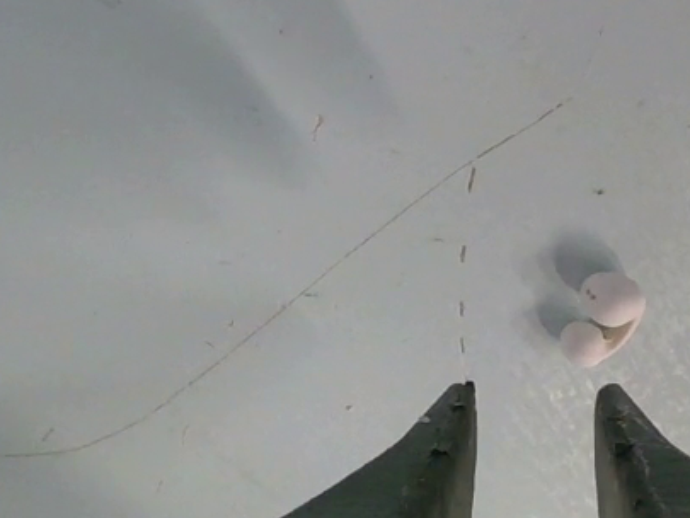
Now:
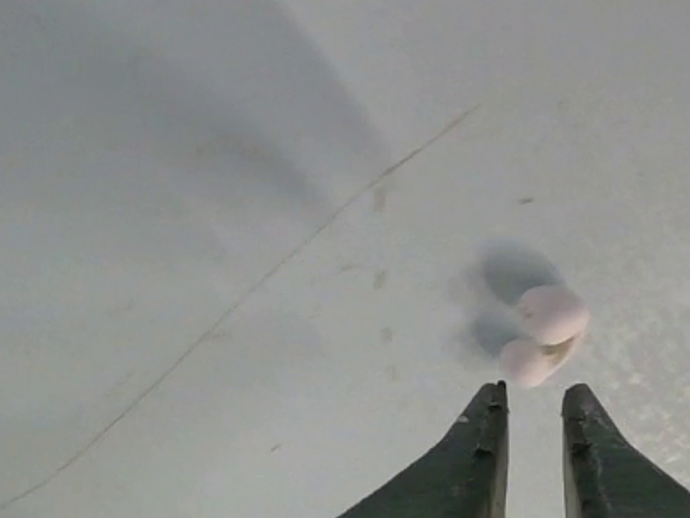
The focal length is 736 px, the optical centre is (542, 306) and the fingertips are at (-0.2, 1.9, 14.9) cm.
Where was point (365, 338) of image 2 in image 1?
[443, 308]
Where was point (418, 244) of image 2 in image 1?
[500, 223]
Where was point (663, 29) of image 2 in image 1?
out of view
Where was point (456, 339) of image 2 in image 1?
[524, 317]
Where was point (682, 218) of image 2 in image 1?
out of view
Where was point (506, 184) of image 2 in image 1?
[584, 175]
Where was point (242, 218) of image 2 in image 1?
[349, 186]
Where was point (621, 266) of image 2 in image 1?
[675, 261]
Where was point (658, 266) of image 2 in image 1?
out of view
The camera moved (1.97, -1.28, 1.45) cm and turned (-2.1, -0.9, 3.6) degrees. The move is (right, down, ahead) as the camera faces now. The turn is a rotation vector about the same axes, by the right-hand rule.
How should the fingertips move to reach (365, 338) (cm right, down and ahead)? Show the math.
Same point in image 1: (443, 308)
Lens distortion: small
Without the rotation = (443, 308) rotated by (2.1, 0.9, -3.6) degrees = (454, 287)
Disparity in x = 454 − 365 = 89 px
Pixels from centre = 454 − 542 = -88 px
Depth = (focal length × move right − pixels from centre × move ahead) ÷ disparity = (736 × 1.97 − (-88) × 1.45) ÷ 89 = (1449.92 − (-127.6)) ÷ 89 = 1577.52 ÷ 89 = 17.7 cm
Right of the camera = (x − centre x) × depth ÷ focal length = (365 − 542) × 17.7 ÷ 736 = -4.3 cm
Down from the camera = (y − centre y) × depth ÷ focal length = (338 − 306) × 17.7 ÷ 736 = 0.8 cm
Offset = (right, down, depth) − fingertips = (-4.3, 0.8, 17.7) − (-0.2, 1.9, 14.9) = (-4.1, -1.1, 2.8) cm
Between the fingers? no
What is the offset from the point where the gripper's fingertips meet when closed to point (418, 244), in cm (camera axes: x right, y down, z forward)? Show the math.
Same point in image 1: (500, 223)
Lens distortion: small
Without the rotation = (500, 223) rotated by (2.1, 0.9, -3.6) degrees = (505, 198)
Disparity in x = 505 − 418 = 87 px
Pixels from centre = 505 − 542 = -37 px
Depth = (focal length × move right − pixels from centre × move ahead) ÷ disparity = (736 × 1.97 − (-37) × 1.45) ÷ 87 = (1449.92 − (-53.65)) ÷ 87 = 1503.57 ÷ 87 = 17.3 cm
Right of the camera = (x − centre x) × depth ÷ focal length = (418 − 542) × 17.3 ÷ 736 = -2.9 cm
Down from the camera = (y − centre y) × depth ÷ focal length = (244 − 306) × 17.3 ÷ 736 = -1.5 cm
Offset = (right, down, depth) − fingertips = (-2.9, -1.5, 17.3) − (-0.2, 1.9, 14.9) = (-2.7, -3.4, 2.4) cm
Between the fingers? no
